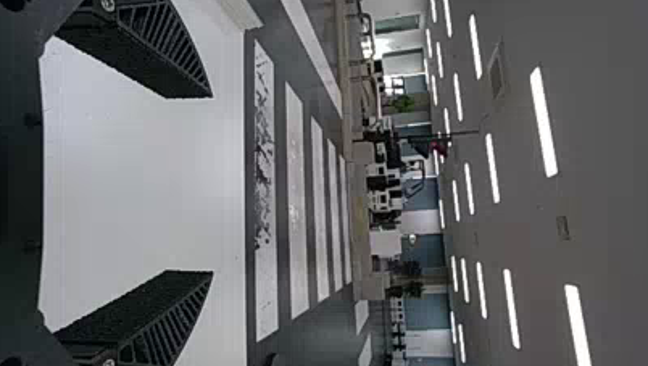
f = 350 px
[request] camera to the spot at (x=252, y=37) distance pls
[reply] about 107.4 in
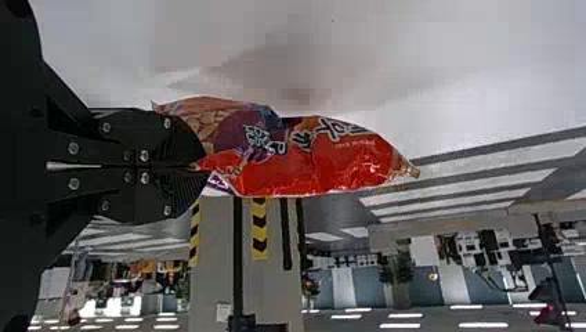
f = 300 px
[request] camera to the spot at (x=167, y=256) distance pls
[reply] about 368.7 in
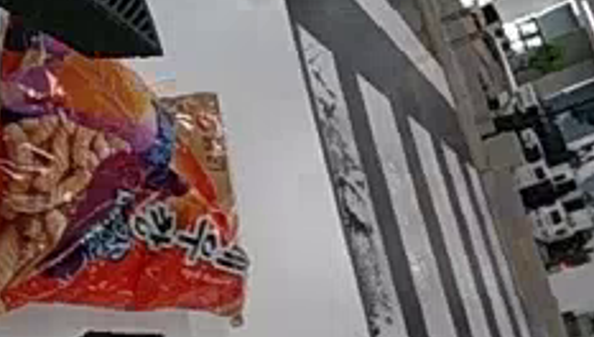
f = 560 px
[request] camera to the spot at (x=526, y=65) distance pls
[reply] about 521.0 in
